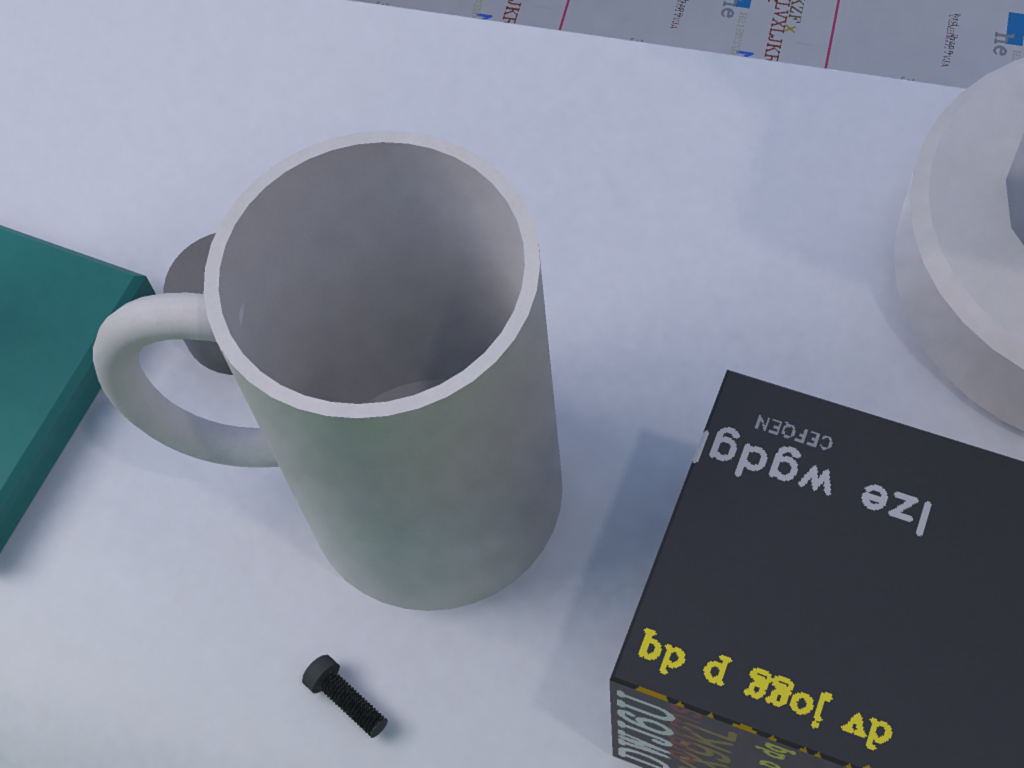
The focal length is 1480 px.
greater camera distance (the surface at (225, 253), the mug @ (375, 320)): mug @ (375, 320)
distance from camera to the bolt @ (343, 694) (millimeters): 358
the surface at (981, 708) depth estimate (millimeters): 289
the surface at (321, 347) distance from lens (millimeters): 362
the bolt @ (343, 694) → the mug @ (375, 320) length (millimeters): 92
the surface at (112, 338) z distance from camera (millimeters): 316
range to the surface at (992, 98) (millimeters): 393
